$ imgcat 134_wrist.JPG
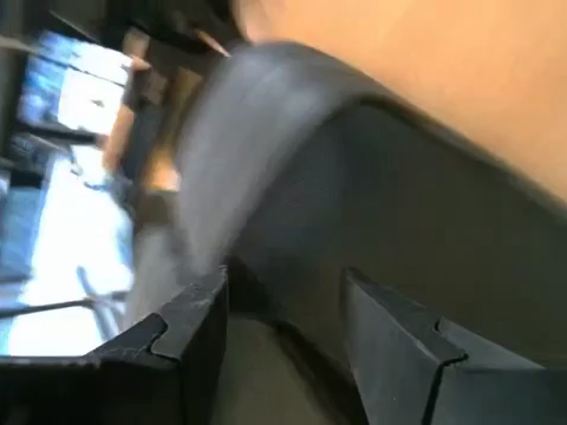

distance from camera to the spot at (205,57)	32 centimetres
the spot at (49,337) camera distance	293 centimetres
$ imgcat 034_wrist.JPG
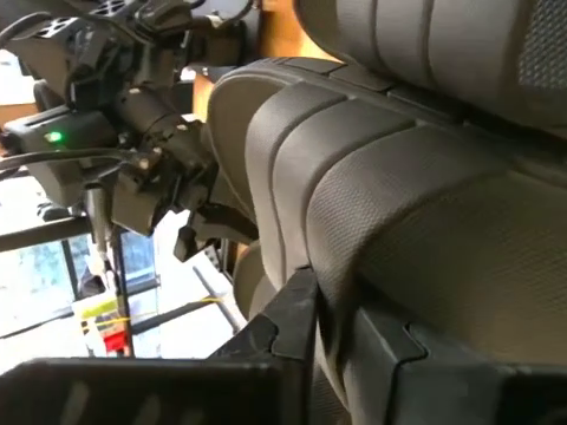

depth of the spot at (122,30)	36 centimetres
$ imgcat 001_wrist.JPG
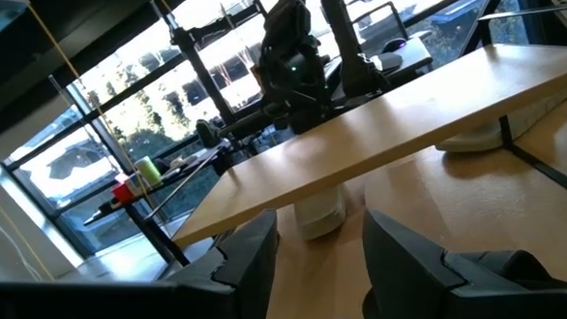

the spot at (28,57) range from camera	315 centimetres
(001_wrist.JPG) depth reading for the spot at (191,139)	327 centimetres
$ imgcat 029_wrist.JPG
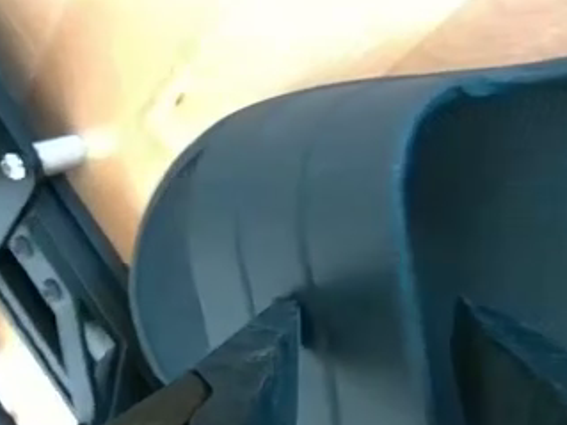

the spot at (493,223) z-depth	13 centimetres
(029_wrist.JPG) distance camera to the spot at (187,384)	7 centimetres
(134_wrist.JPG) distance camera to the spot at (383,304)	8 centimetres
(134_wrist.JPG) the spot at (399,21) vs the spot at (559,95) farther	the spot at (399,21)
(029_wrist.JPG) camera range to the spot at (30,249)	21 centimetres
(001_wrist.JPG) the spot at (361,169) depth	26 centimetres
